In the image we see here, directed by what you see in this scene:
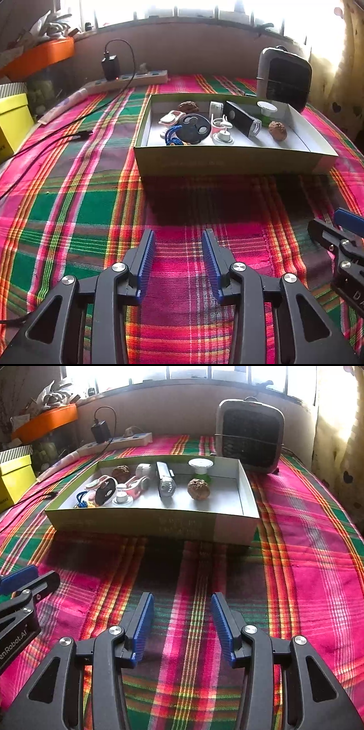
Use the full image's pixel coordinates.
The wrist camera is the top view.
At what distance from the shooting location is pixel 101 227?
13.1cm

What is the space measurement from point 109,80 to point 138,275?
1.633 ft

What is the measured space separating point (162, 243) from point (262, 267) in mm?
78

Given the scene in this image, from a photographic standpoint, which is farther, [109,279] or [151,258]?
[151,258]

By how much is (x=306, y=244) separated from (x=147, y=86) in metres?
0.449

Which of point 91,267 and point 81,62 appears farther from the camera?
point 81,62

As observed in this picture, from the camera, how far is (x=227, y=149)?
144mm

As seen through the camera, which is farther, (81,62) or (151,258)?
(81,62)

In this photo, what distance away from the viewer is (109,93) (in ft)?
1.229

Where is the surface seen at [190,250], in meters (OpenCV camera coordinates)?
(0.006, 0.050, 0.120)

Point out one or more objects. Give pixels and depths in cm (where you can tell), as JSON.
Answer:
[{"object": "black round disc", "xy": [195, 129], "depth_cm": 19.6}, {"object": "blue cord", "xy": [174, 136]}, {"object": "shallow green-and-white cardboard box", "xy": [234, 164], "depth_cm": 15.7}, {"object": "grey fan heater", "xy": [285, 78], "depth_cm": 24.5}, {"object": "white-and-green cup", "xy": [266, 109], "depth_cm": 22.3}, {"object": "power strip", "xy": [135, 81], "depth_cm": 38.9}]

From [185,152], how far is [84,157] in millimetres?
136

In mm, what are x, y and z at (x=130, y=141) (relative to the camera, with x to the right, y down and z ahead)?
(-66, -54, 214)

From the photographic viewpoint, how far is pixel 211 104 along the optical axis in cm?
22.9

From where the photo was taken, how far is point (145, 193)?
15.5 cm

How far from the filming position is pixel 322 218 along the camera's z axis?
133 millimetres

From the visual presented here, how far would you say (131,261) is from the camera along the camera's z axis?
82mm

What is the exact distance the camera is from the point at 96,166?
0.599ft
